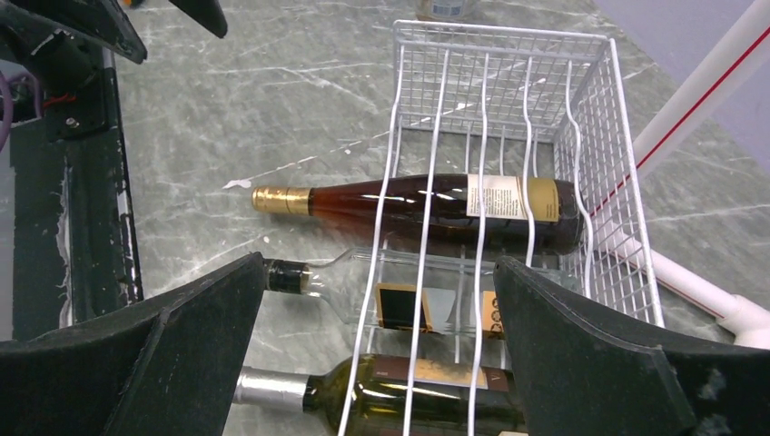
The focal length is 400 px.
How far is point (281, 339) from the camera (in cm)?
38.1
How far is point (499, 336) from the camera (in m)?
0.318
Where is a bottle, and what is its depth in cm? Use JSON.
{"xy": [311, 394], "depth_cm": 30.5}
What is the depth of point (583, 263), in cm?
36.5
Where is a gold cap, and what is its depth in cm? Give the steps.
Pixel: (273, 199)
Endpoints: (251, 198), (308, 201)
Apparent span = √((308 - 251)² + (201 - 198)²) = 57 px
Physical span ≈ 6.2 cm
Distance = focal length × physical span / apparent span = 400 × 6.2 / 57 = 43.5 cm
